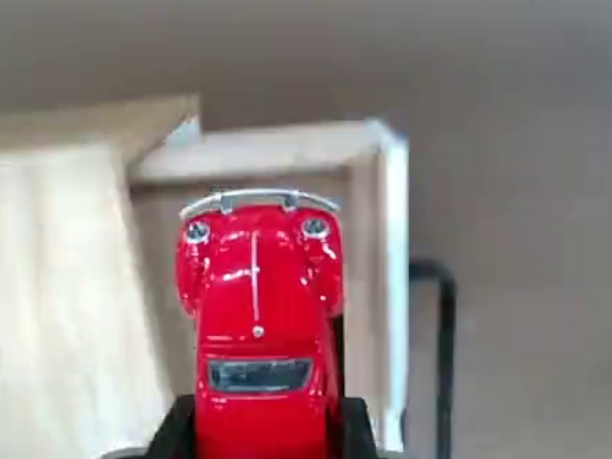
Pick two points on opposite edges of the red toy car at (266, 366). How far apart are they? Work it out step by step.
Real span ≈ 3.7 cm
Opposite edges: (198, 367), (339, 366)
Span in pixels = √((339 − 198)² + (367 − 366)²) = 141 px
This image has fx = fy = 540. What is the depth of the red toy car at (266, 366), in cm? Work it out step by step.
Depth = focal length × real span ÷ span in pixels = 540 × 3.7 ÷ 141 = 14.2 cm
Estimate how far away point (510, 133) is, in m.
0.41
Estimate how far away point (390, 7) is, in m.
0.38
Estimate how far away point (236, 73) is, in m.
0.40
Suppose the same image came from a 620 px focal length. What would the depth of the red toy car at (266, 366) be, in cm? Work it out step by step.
Depth = focal length × real span ÷ span in pixels = 620 × 3.7 ÷ 141 = 16.3 cm
